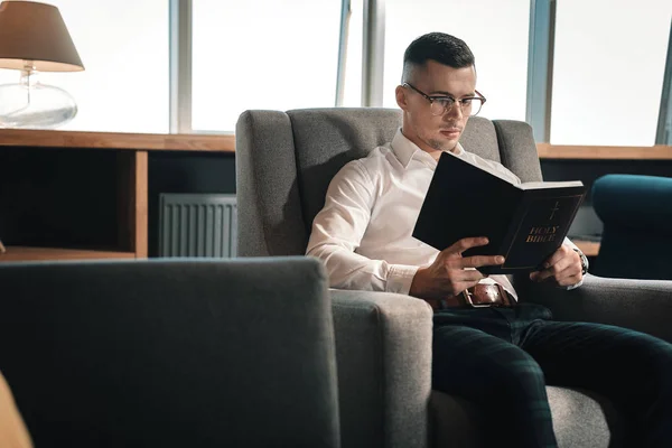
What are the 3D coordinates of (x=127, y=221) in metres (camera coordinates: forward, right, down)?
(2.55, -0.62, -0.01)

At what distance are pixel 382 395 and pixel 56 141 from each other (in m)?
1.41

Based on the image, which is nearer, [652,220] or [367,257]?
[367,257]

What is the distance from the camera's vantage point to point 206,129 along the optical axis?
3402 mm

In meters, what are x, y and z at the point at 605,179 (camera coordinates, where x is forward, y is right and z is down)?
(2.89, 0.90, -0.15)

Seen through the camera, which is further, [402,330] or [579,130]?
[579,130]

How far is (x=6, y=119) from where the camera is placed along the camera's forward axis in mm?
2668

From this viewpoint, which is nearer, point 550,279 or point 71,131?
point 550,279

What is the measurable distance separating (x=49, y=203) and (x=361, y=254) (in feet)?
4.55

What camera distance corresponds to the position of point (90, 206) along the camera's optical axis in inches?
115

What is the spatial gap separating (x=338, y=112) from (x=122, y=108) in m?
1.43

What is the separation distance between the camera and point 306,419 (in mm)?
1039

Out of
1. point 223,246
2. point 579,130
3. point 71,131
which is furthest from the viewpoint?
point 579,130

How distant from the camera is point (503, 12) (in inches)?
149

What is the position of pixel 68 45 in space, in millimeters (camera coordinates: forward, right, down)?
(2703, -837, -560)

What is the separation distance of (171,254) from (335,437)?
200 centimetres

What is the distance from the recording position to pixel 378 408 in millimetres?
1396

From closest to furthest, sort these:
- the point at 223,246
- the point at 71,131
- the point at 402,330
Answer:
the point at 402,330, the point at 71,131, the point at 223,246

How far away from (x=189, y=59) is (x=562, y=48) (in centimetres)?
168

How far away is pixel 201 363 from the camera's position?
1.01m

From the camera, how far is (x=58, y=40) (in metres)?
2.66

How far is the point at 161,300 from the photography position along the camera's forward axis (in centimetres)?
100

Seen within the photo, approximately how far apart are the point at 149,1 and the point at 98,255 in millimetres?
1259
